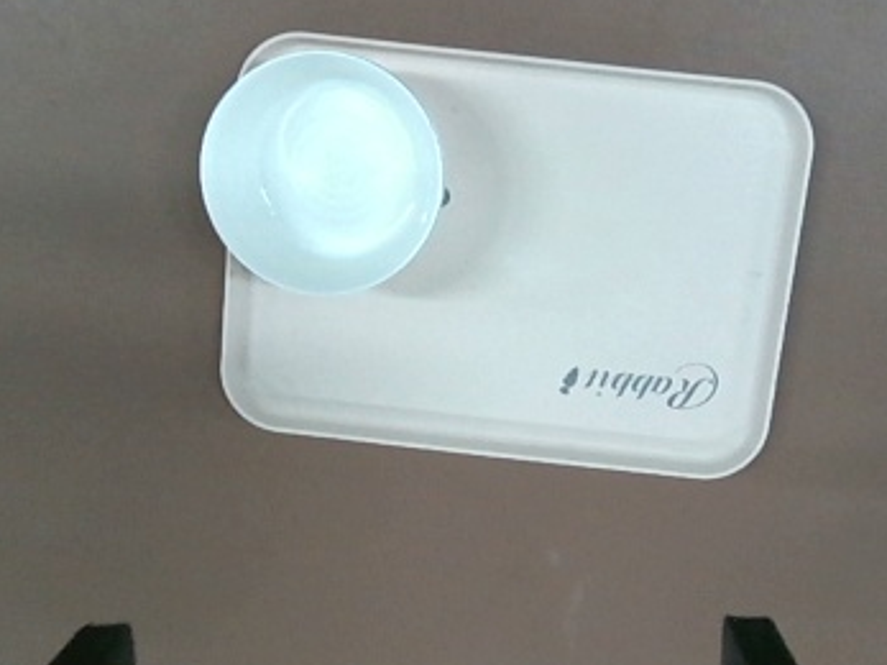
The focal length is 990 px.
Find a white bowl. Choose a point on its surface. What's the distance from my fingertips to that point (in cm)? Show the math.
Where the fingertips would meet: at (434, 639), depth ≈ 16.4 cm
White bowl: at (320, 157), depth ≈ 52.1 cm
Forward = object depth − fingertip depth = 52.1 − 16.4 = 35.7 cm
Right of the fingertips ≈ -8.2 cm
Down from the fingertips ≈ -11.8 cm
Total distance = √(forward² + right² + down²) = √(35.7² + (-8.2)² + (-11.8)²) = 38.5 cm
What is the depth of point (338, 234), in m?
0.527
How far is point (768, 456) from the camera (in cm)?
56.0
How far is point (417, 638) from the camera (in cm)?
58.6
